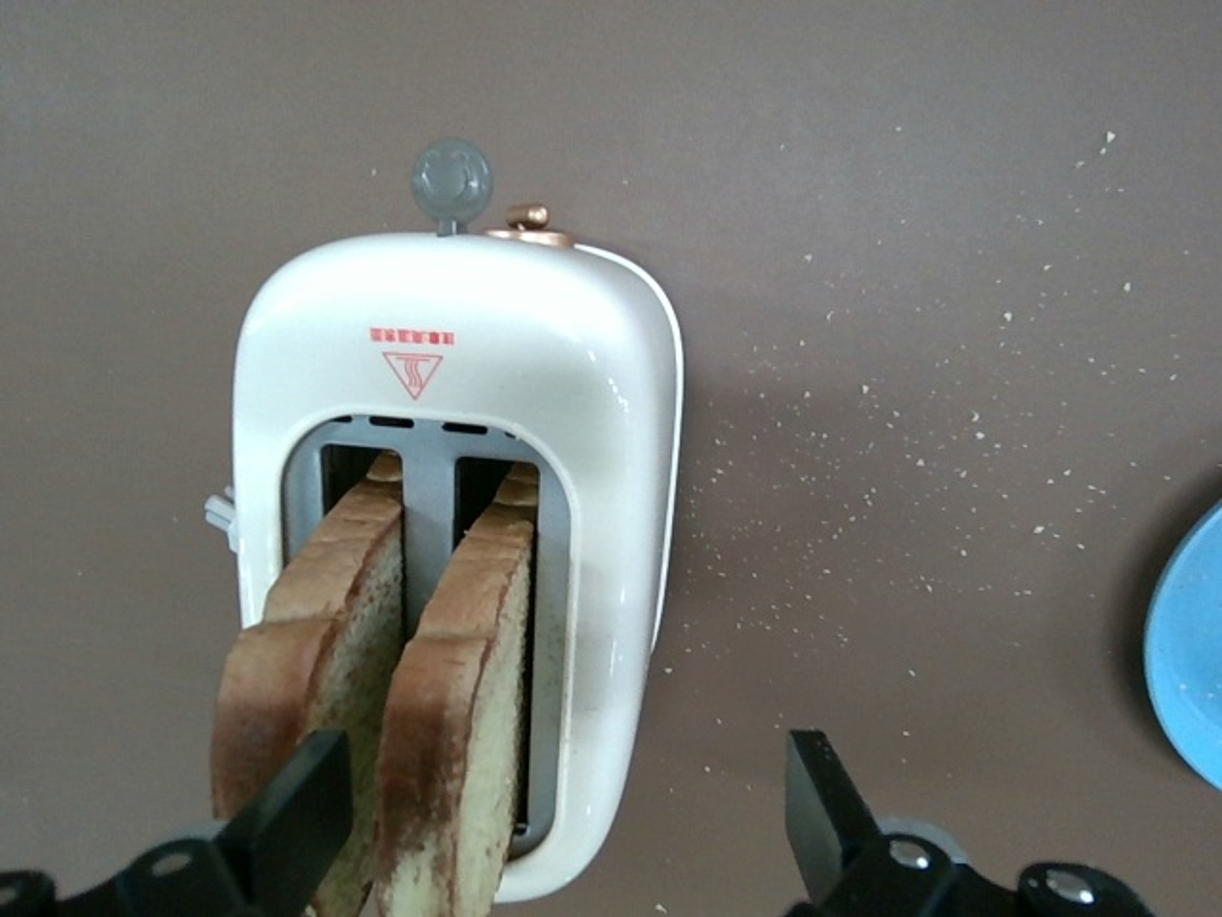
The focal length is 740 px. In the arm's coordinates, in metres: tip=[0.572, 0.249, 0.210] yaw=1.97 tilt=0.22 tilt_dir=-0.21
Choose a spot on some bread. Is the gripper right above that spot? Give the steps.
Bread: at (451, 726)
Spot straight below the gripper: (607, 623)
Offset right in the picture: about -0.023 m
Offset up in the picture: about 0.009 m (measured in the arm's xy plane; from this camera angle, the point appears below the landing spot)
Picture right, in the arm's axes = (cos(yaw), sin(yaw)) = (cos(1.97), sin(1.97)) = (-0.389, 0.921)
Picture up, in the arm's axes = (-sin(yaw), cos(yaw)) = (-0.921, -0.389)
Move = offset right * picture right + offset up * picture up = -0.023 * (-0.389, 0.921) + 0.009 * (-0.921, -0.389) = (0.001, -0.025) m
New position = tip + move = (0.572, 0.249) + (0.001, -0.025) = (0.573, 0.224) m
Length of the move = sqrt(0.001^2 + (-0.025)^2) = 0.025 m
Lined up (within 0.02 m)? 0.025 >= 0.02, so no
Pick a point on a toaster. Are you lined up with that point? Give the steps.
Toaster: at (461, 352)
Spot straight below the gripper: (607, 623)
Offset right in the picture: about -0.038 m
Offset up in the picture: about 0.080 m
Picture right, in the arm's axes = (cos(yaw), sin(yaw)) = (cos(1.97), sin(1.97)) = (-0.389, 0.921)
Picture up, in the arm's axes = (-sin(yaw), cos(yaw)) = (-0.921, -0.389)
Move = offset right * picture right + offset up * picture up = -0.038 * (-0.389, 0.921) + 0.080 * (-0.921, -0.389) = (-0.059, -0.066) m
New position = tip + move = (0.572, 0.249) + (-0.059, -0.066) = (0.513, 0.183) m
Length of the move = sqrt((-0.059)^2 + (-0.066)^2) = 0.089 m
Lined up (within 0.02 m)? 0.089 >= 0.02, so no
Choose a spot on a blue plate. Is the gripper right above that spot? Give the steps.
Blue plate: at (1186, 610)
Spot straight below the gripper: (607, 623)
Offset right in the picture: about 0.255 m
Offset up in the picture: about -0.059 m
Picture right, in the arm's axes = (cos(yaw), sin(yaw)) = (cos(1.97), sin(1.97)) = (-0.389, 0.921)
Picture up, in the arm's axes = (-sin(yaw), cos(yaw)) = (-0.921, -0.389)
Move = offset right * picture right + offset up * picture up = 0.255 * (-0.389, 0.921) + (-0.059) * (-0.921, -0.389) = (-0.045, 0.258) m
New position = tip + move = (0.572, 0.249) + (-0.045, 0.258) = (0.527, 0.507) m
Length of the move = sqrt((-0.045)^2 + 0.258^2) = 0.262 m
Lined up (within 0.02 m)? 0.262 >= 0.02, so no
